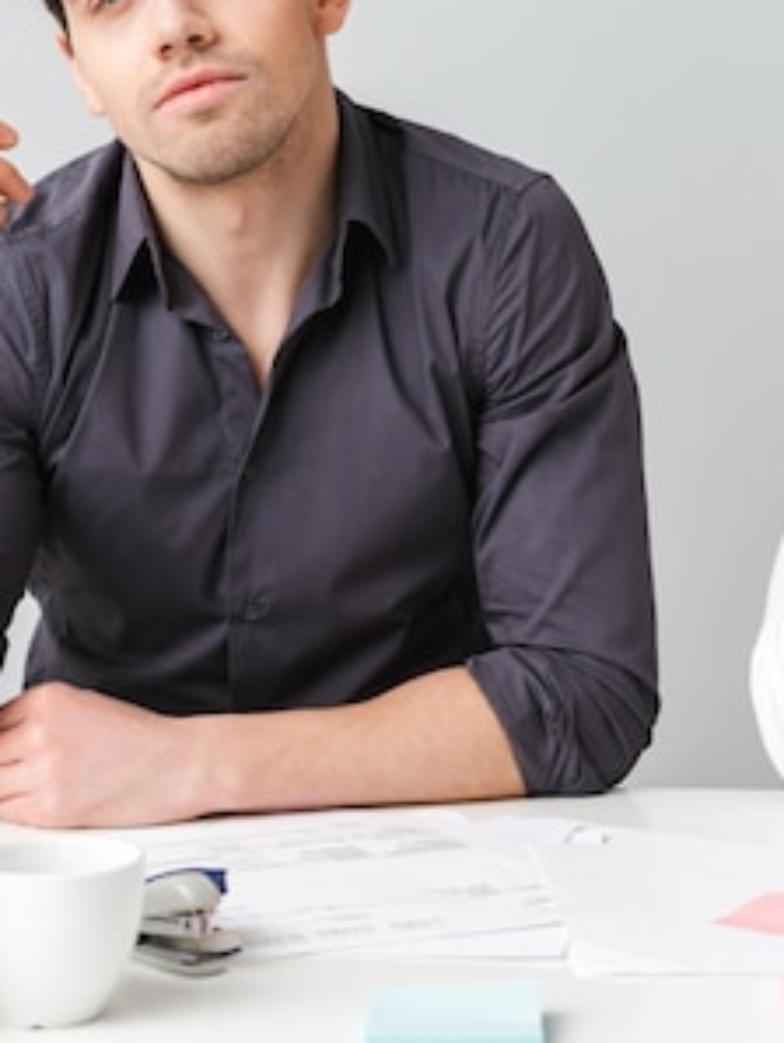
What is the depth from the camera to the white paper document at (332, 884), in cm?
141.2
